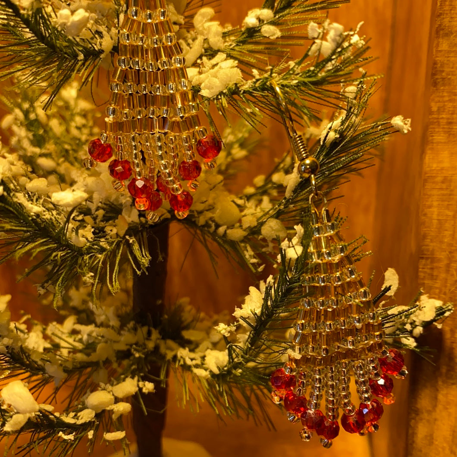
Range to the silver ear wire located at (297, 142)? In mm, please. 127 mm.
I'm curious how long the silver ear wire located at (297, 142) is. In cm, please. 2.0 cm.
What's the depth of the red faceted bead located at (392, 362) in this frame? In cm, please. 12.9 cm.
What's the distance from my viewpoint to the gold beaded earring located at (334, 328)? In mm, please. 123 mm.
